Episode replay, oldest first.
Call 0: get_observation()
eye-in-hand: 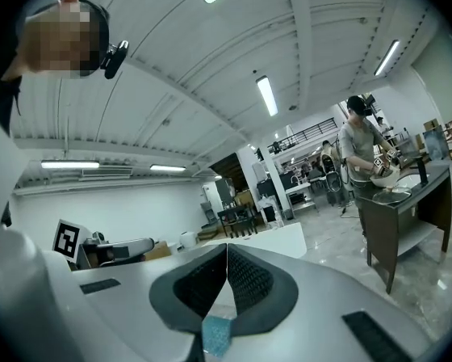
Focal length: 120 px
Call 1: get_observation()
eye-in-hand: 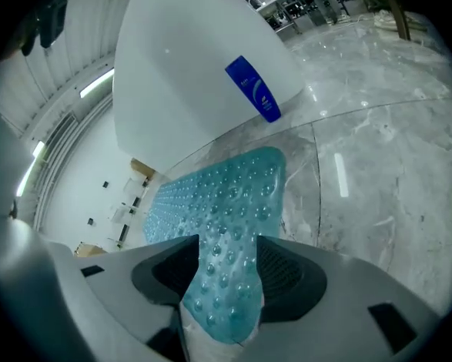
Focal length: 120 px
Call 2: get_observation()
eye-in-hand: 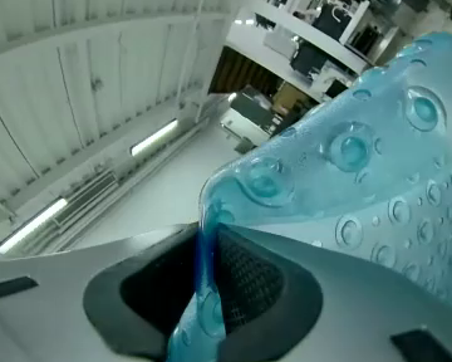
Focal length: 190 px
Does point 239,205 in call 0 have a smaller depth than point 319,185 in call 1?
no
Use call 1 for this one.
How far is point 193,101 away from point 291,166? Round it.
0.4 m
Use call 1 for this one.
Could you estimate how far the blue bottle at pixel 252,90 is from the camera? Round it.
0.2 m
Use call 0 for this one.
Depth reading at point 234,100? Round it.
2.1 m
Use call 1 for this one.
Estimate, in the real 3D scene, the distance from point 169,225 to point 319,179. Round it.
0.5 m
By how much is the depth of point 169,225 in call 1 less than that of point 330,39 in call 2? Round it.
1.8 m
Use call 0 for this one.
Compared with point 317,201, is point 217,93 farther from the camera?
no
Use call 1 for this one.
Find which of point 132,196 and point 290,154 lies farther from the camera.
point 132,196
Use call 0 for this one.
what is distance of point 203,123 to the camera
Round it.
2.5 m
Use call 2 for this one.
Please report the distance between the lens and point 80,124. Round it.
1.9 m
